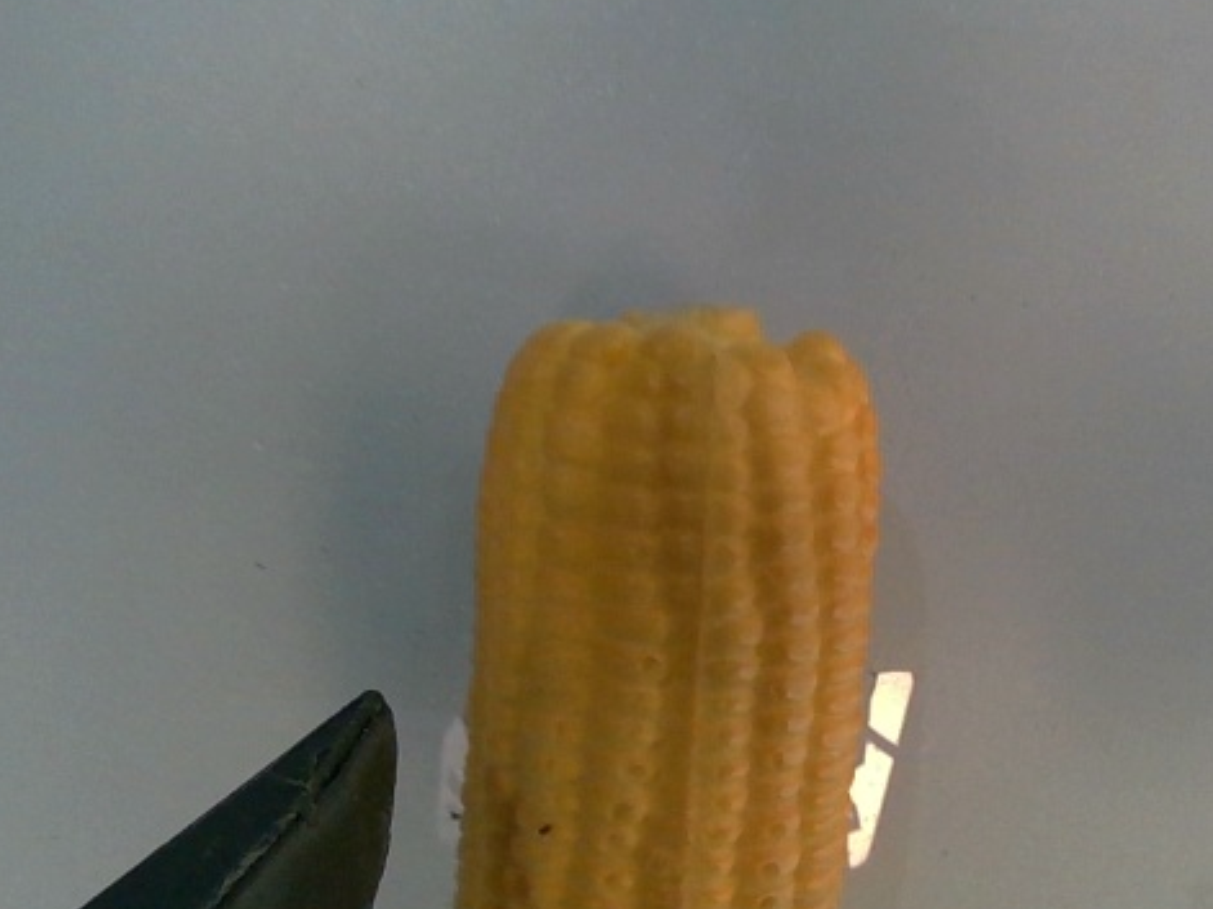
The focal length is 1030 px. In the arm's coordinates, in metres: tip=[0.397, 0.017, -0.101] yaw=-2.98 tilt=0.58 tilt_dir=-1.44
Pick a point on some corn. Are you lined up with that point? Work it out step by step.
Corn: at (683, 467)
Where the gripper would land: (799, 716)
Offset right in the picture ≈ -0.014 m
Offset up in the picture ≈ 0.027 m
Picture right, in the arm's axes = (cos(yaw), sin(yaw)) = (cos(-2.98), sin(-2.98)) = (-0.987, -0.161)
Picture up, in the arm's axes = (-sin(yaw), cos(yaw)) = (0.161, -0.987)
Move = offset right × picture right + offset up × picture up = -0.014 × (-0.987, -0.161) + 0.027 × (0.161, -0.987) = (0.018, -0.024) m
Target = tip + move = (0.397, 0.017) + (0.018, -0.024) = (0.415, -0.007) m
Length of the move = √(0.018² + (-0.024)²) = 0.030 m
Lined up (within 0.02 m)? 0.030 ≥ 0.02, so no
